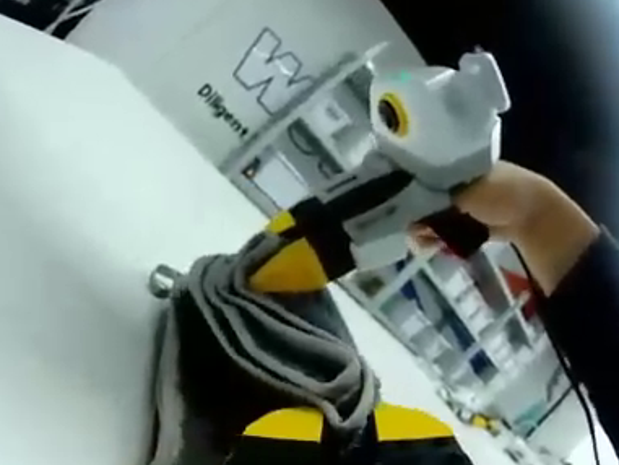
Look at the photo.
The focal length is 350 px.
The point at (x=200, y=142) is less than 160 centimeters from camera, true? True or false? false
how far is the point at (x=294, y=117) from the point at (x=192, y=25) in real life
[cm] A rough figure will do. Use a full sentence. The estimated distance from the point at (x=294, y=117) to the point at (x=192, y=25) is 122 centimeters.
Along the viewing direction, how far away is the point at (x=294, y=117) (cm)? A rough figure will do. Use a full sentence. Along the camera's viewing axis, the point at (x=294, y=117) is 207 centimeters out.
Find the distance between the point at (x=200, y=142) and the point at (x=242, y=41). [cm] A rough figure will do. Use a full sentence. Between the point at (x=200, y=142) and the point at (x=242, y=41), the distance is 86 centimeters.
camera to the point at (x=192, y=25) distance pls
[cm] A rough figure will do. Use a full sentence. The scene depth at the point at (x=192, y=25) is 220 centimeters.
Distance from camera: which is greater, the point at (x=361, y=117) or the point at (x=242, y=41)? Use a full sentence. Of the pair the point at (x=361, y=117) and the point at (x=242, y=41), the one farther out is the point at (x=361, y=117).
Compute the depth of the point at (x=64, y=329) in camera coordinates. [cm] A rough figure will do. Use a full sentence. The point at (x=64, y=329) lies at roughly 13 centimeters from the camera.
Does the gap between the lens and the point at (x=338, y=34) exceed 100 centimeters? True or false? true
